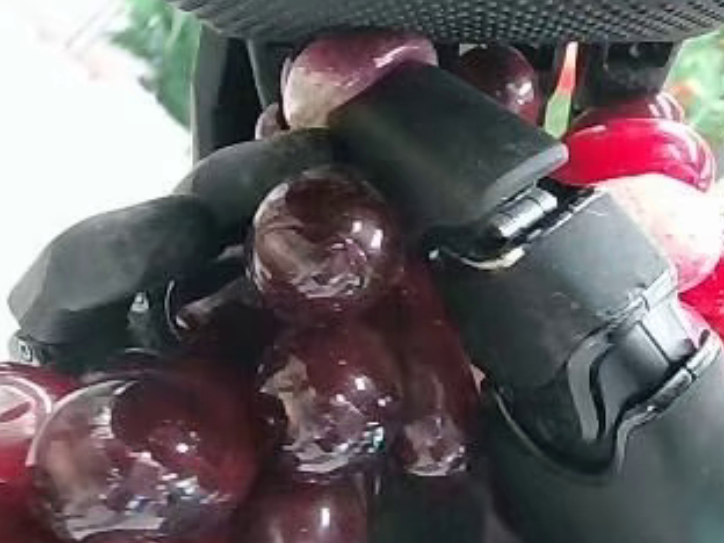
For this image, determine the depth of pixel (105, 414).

About 2.9 inches

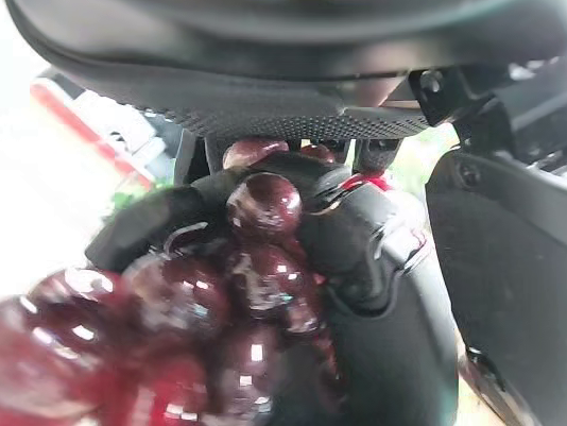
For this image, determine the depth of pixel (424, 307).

About 3.4 inches

